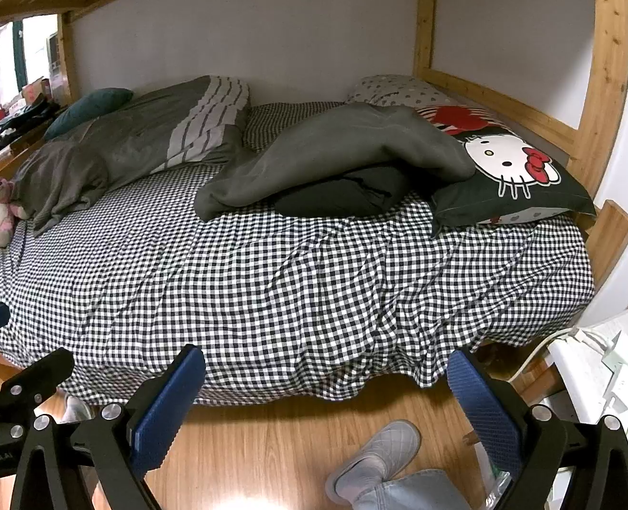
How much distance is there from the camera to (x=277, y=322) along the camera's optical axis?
45.4cm

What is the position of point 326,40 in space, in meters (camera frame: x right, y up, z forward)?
(0.046, 1.055, 1.176)

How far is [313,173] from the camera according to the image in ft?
1.72

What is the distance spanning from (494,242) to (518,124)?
505 mm

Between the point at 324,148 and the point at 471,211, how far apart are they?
29.2 centimetres

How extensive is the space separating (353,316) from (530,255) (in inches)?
14.74

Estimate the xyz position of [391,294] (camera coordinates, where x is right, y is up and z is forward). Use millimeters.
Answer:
(123, -62, 458)

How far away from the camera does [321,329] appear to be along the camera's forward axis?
1.471 feet

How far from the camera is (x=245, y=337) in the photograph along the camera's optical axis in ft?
1.47

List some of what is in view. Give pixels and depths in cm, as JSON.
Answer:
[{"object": "bed", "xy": [280, 295], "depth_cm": 46.5}]

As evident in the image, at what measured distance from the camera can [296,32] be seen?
112.5 centimetres

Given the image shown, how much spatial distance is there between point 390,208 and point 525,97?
0.62 m

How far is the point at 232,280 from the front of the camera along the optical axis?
0.48 m

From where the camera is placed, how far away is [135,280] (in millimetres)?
487

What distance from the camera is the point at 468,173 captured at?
0.50 metres
